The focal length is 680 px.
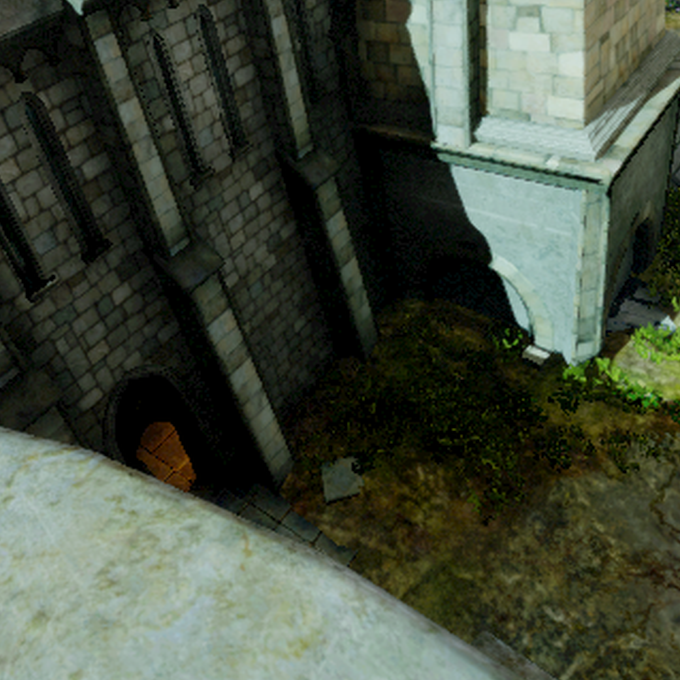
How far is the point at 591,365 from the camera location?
14.6 meters

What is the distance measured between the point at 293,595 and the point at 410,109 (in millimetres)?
12673

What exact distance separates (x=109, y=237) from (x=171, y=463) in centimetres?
627

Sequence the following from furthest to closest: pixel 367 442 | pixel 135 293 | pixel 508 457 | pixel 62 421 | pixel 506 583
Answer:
pixel 367 442
pixel 508 457
pixel 506 583
pixel 135 293
pixel 62 421

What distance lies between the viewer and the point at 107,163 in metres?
9.56

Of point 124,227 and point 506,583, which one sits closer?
point 124,227

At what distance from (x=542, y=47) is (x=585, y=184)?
240cm

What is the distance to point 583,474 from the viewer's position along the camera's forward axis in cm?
1300

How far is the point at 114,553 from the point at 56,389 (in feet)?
27.9

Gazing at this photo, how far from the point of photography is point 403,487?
13499mm

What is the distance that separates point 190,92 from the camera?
10.3 metres

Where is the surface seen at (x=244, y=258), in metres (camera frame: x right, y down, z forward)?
(-1.81, -1.57, 12.52)

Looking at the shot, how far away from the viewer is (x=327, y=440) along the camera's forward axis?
565 inches

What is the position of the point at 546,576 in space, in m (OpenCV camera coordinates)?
(3.36, 3.75, 12.24)

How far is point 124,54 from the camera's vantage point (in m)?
8.57

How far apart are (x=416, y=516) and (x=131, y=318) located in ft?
20.6

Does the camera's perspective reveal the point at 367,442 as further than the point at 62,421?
Yes

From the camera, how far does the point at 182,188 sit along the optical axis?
1087cm

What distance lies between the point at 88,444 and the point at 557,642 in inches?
310

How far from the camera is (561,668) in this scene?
11.3m

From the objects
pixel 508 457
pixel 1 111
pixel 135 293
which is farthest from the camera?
pixel 508 457

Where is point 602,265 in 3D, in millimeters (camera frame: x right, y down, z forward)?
(4815, -1473, 12835)

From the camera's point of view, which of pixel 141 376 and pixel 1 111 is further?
pixel 141 376
